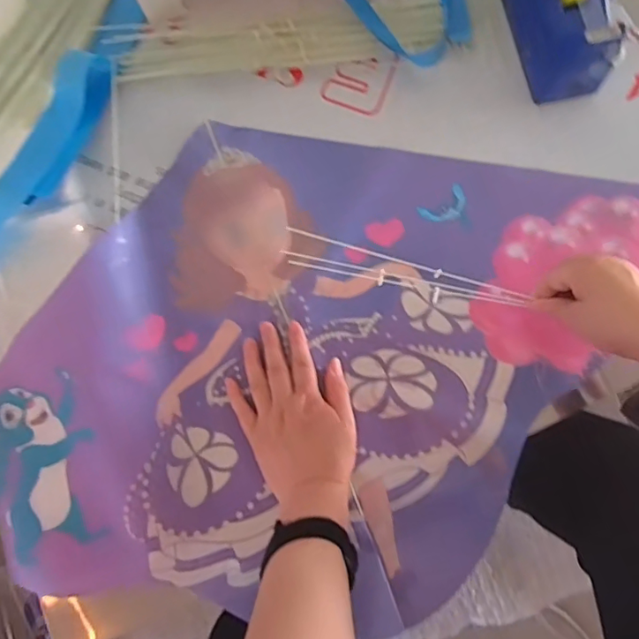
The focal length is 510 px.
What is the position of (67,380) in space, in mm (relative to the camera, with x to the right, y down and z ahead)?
(-234, 56, 498)

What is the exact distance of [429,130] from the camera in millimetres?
539

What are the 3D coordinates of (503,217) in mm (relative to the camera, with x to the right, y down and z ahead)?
(189, -105, 514)

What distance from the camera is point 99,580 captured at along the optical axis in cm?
47.9

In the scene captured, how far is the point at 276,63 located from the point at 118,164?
203 mm

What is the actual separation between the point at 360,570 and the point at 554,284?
30.6 centimetres

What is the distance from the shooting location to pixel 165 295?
0.53 m

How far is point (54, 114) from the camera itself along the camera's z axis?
53.3 centimetres

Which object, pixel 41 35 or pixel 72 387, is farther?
pixel 41 35

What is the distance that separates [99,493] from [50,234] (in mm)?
254

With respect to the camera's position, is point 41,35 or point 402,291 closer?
point 402,291

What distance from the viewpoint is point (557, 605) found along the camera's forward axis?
0.88 m

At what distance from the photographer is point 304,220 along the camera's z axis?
1.721 feet

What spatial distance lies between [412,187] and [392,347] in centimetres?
16.9

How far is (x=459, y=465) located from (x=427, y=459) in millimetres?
30

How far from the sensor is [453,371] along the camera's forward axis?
499 mm

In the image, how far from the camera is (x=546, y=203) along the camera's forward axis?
0.51m

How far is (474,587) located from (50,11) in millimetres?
1003

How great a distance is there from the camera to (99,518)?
484 millimetres

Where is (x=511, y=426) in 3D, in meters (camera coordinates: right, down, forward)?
(0.182, 0.100, 0.487)
